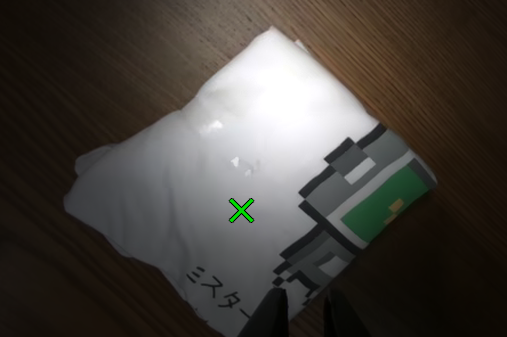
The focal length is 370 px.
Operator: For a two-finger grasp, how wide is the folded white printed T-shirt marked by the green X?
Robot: 167 millimeters
